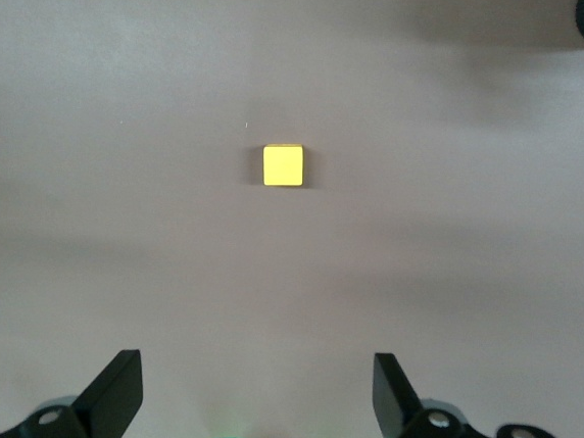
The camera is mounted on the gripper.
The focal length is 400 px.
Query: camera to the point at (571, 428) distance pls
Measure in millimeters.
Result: I'd estimate 651 millimeters.
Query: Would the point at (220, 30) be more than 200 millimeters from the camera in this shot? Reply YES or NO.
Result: YES
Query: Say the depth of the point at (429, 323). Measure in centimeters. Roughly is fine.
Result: It's 61 centimeters away.
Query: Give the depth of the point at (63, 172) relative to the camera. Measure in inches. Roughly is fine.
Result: Estimated at 22 inches.
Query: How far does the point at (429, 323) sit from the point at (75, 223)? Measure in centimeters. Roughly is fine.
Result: Roughly 56 centimeters.
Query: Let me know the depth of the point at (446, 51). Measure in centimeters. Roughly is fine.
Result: About 51 centimeters from the camera.
